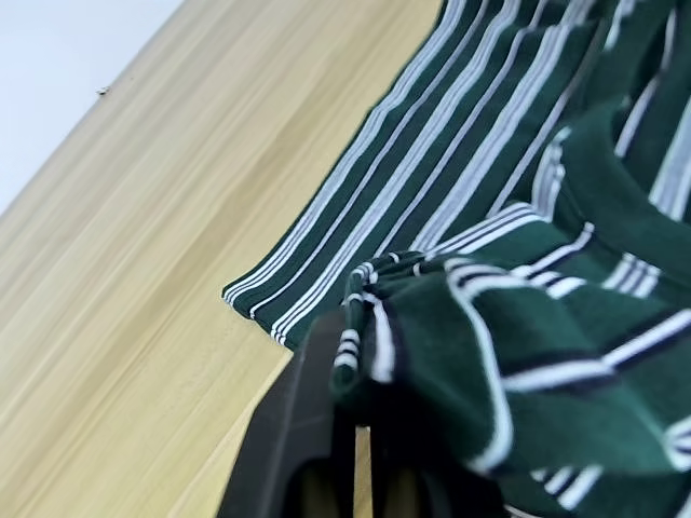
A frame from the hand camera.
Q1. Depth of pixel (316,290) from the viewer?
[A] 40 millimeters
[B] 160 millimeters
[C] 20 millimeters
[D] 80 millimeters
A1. [B] 160 millimeters

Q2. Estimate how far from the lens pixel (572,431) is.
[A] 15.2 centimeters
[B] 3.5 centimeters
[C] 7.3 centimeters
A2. [C] 7.3 centimeters

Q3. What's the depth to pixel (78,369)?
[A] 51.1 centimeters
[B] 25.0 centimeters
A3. [B] 25.0 centimeters

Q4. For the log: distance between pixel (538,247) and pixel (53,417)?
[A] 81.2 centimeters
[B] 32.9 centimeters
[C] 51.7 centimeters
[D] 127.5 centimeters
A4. [B] 32.9 centimeters

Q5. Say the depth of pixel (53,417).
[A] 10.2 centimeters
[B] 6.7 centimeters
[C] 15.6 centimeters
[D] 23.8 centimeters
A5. [D] 23.8 centimeters

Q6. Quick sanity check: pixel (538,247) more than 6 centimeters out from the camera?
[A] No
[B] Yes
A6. [B] Yes

